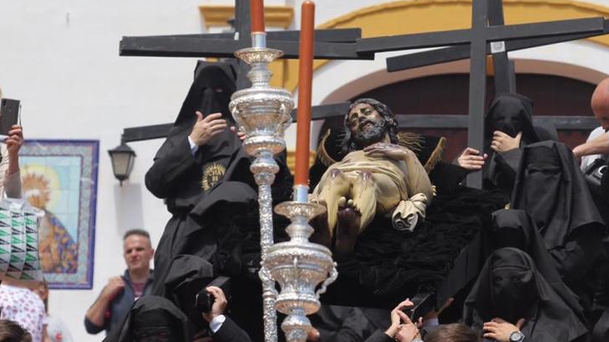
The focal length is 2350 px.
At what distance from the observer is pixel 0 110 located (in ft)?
40.3

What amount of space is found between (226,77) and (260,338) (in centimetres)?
234

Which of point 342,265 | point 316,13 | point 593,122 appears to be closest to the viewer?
point 342,265

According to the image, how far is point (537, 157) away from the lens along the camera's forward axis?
12277mm

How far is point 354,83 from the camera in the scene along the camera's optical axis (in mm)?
18970

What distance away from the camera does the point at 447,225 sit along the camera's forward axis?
11.3 m

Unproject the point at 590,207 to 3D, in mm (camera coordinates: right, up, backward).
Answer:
(1455, -185, -11931)

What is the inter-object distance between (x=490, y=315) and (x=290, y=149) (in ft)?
24.0

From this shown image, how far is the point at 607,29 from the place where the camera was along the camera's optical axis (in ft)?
41.5

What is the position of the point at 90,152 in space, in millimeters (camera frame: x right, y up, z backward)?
(-1728, 150, -18930)

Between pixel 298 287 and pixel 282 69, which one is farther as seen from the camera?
pixel 282 69

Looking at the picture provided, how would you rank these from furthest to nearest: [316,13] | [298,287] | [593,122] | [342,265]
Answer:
1. [316,13]
2. [593,122]
3. [342,265]
4. [298,287]

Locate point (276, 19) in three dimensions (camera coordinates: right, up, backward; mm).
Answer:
(-225, 1211, -18677)

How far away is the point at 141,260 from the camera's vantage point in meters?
14.1

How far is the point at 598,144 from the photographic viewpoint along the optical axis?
12.6 m

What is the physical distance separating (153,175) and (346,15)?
6.57 meters

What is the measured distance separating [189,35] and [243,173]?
1.44m

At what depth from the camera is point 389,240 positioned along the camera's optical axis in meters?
11.3

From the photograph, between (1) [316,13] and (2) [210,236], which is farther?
(1) [316,13]

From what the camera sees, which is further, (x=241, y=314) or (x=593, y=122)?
(x=593, y=122)

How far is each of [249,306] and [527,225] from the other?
1.42 metres

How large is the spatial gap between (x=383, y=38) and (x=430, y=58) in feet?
3.17

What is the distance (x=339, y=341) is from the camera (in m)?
10.9
